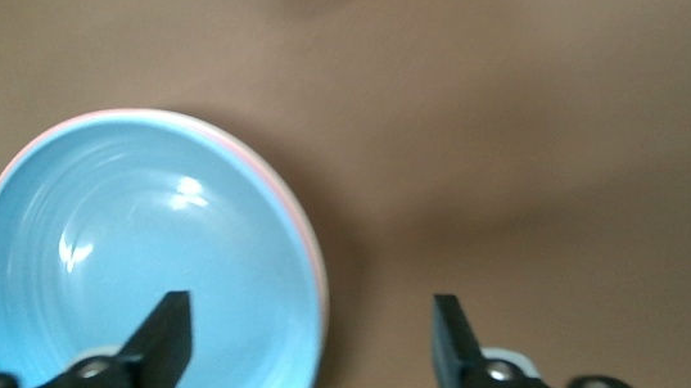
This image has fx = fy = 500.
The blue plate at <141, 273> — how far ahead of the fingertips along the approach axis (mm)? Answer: 118
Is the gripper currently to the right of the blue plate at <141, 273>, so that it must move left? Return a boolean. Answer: True
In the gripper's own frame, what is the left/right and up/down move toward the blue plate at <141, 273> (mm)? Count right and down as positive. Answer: (-107, 34)
